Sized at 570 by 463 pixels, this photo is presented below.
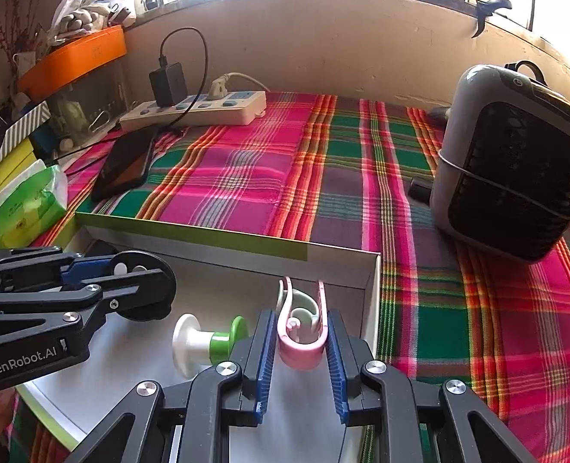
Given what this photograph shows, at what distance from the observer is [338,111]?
13.68 inches

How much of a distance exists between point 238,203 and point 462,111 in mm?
179

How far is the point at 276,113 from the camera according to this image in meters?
0.35

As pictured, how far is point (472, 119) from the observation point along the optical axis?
0.11m

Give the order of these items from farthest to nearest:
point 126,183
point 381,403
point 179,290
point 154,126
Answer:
point 154,126 → point 126,183 → point 179,290 → point 381,403

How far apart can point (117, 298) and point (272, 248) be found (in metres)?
0.09

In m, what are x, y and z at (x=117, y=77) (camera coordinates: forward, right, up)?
(0.424, -0.370, 0.346)

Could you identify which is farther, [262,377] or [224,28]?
[224,28]

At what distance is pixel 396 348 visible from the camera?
12.7 centimetres

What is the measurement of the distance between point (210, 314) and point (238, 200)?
103 millimetres

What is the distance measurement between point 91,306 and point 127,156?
0.866 ft

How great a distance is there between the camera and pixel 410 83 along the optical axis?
363 mm

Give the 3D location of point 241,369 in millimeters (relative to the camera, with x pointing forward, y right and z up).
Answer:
(76, -14, -44)

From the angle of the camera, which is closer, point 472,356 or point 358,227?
point 472,356

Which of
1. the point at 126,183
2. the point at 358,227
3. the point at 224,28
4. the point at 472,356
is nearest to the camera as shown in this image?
the point at 472,356

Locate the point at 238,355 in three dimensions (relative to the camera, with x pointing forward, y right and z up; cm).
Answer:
(8.4, -1.7, -4.3)

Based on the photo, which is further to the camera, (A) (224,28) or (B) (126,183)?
(A) (224,28)

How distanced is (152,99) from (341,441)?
0.64 metres

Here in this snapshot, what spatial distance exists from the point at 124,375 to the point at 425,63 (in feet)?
1.75

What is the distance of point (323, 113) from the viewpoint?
13.41 inches

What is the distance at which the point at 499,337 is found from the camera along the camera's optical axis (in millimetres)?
118

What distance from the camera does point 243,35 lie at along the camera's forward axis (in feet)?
1.24

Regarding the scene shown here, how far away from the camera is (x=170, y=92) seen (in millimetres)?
338
